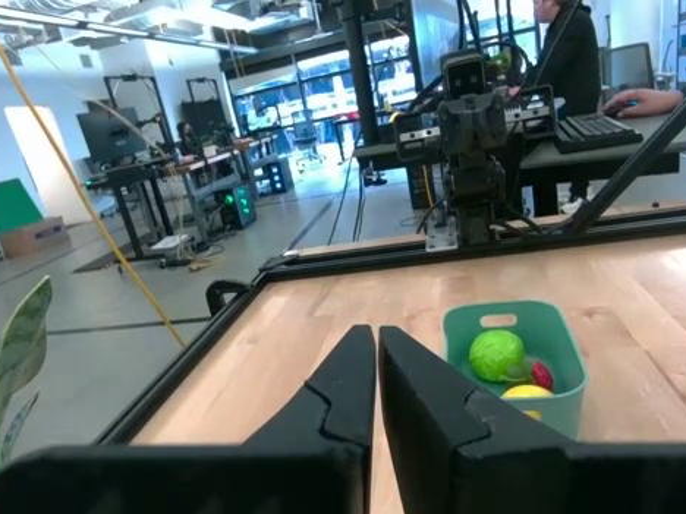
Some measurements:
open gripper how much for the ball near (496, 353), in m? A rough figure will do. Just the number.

0.05

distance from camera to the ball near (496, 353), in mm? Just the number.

409

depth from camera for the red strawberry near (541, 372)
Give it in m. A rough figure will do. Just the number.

0.39

